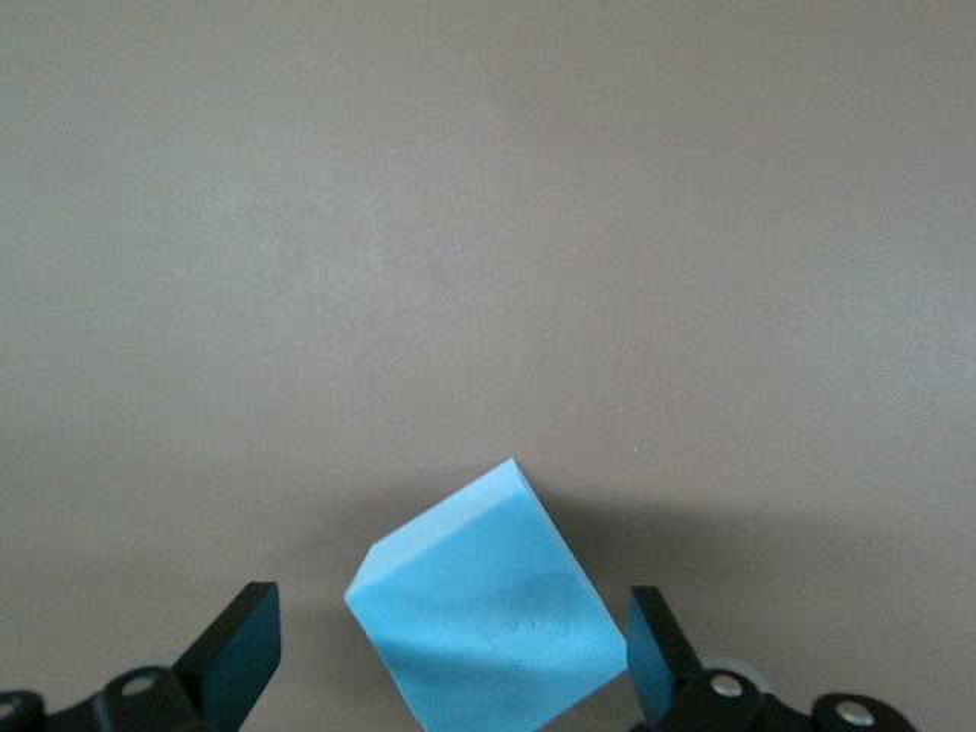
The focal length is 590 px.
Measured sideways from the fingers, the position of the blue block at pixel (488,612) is one centimetre to the right.
